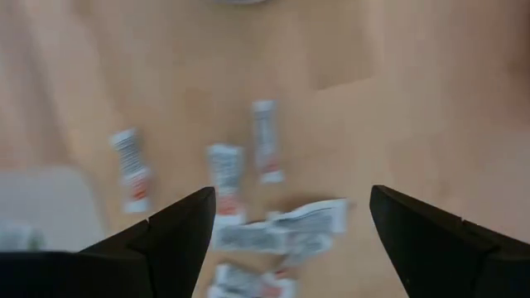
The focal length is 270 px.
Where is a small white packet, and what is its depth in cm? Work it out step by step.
Pixel: (319, 218)
Edge pixels: (268, 216), (346, 216)
Apparent size = 346 - 268 = 78 px
True size ~ 6.0 cm
Depth = focal length * true size / apparent size = 270 * 6.0 / 78 = 20.8 cm
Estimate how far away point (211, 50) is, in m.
0.190
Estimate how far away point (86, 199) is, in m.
0.206
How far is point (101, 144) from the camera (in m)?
0.200
